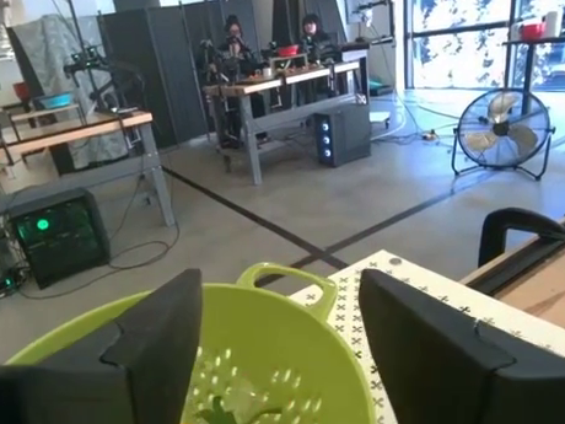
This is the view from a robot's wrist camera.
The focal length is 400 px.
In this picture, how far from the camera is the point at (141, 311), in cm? 7.5 centimeters
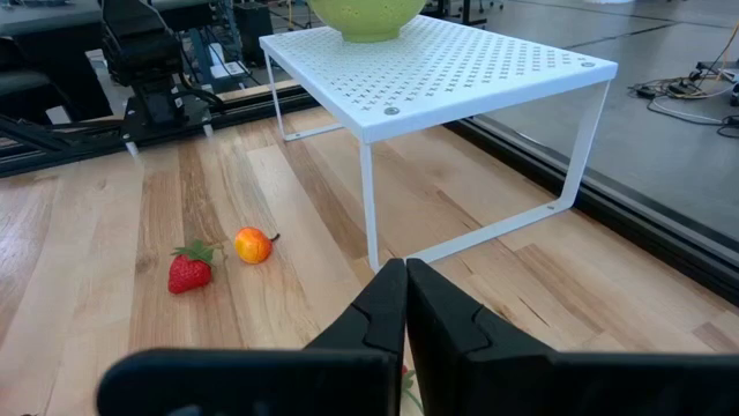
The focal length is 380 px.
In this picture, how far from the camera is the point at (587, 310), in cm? 27.2 centimeters
